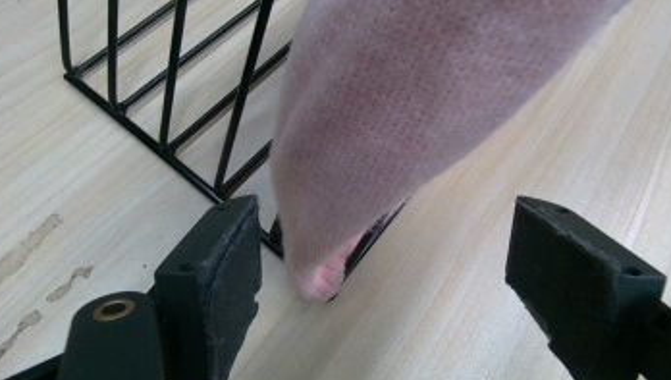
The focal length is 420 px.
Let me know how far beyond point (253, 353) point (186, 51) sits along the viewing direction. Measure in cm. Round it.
5 cm
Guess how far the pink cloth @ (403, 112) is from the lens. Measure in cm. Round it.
8 cm
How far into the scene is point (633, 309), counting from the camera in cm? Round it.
7 cm
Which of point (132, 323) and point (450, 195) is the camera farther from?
point (450, 195)
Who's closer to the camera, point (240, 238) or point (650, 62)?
point (240, 238)
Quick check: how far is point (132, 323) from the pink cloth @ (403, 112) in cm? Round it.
6 cm
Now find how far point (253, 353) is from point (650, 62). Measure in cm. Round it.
27 cm
